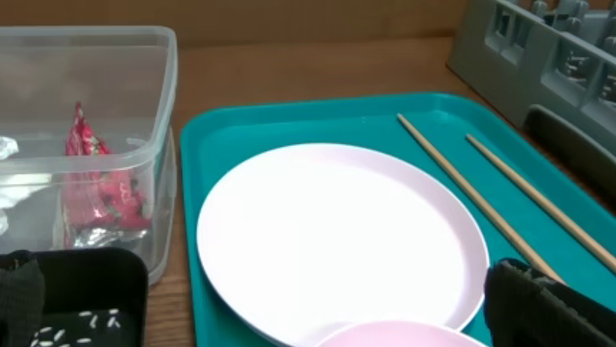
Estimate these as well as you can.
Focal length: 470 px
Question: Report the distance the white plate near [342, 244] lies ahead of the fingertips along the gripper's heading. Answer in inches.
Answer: 7 in

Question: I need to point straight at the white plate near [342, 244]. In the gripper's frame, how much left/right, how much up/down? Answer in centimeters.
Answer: Right by 5 cm and down by 15 cm

